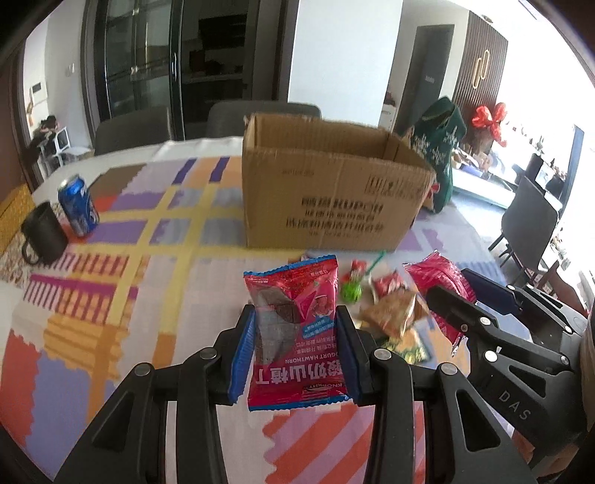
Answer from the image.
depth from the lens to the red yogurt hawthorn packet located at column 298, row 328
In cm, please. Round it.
11cm
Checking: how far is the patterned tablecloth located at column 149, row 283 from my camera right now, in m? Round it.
0.26m
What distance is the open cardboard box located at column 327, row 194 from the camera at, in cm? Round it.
25cm
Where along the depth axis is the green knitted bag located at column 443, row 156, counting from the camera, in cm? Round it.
36cm
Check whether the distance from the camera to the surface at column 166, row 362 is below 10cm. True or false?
false
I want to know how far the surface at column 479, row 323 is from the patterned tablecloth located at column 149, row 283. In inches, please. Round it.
13in
